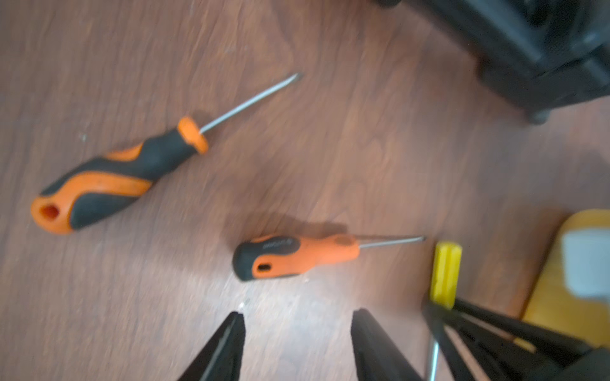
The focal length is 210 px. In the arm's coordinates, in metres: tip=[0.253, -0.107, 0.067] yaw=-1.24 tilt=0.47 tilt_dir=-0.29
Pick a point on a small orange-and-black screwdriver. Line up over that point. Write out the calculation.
Small orange-and-black screwdriver: pixel (297, 255)
Going straight down, the gripper lands at: (284, 281)
Error right in the image ≈ 0.008 m
Error up in the image ≈ 0.014 m
Image right, in the arm's axes = (cos(yaw), sin(yaw)) = (cos(-1.24), sin(-1.24)) = (0.325, -0.946)
Image up, in the arm's axes = (-sin(yaw), cos(yaw)) = (0.946, 0.325)
Move = error right * image right + error up * image up = 0.008 * (0.325, -0.946) + 0.014 * (0.946, 0.325) = (0.016, -0.003) m
New position = tip + move = (0.253, -0.107) + (0.016, -0.003) = (0.269, -0.110) m
Distance to move = sqrt(0.016^2 + (-0.003)^2) = 0.016 m
Lined up before the move (within 0.02 m)? 0.016 < 0.02, so yes
